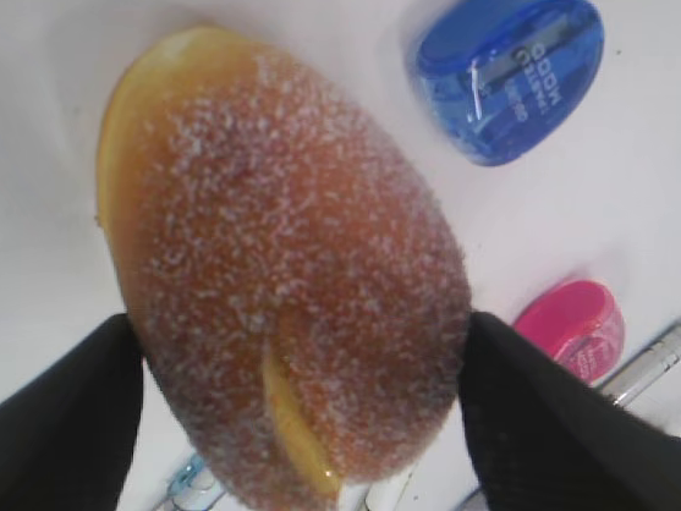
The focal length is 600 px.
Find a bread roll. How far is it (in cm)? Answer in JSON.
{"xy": [284, 291], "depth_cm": 9.5}
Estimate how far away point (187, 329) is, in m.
0.095
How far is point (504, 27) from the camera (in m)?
0.136
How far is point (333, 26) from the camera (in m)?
0.138
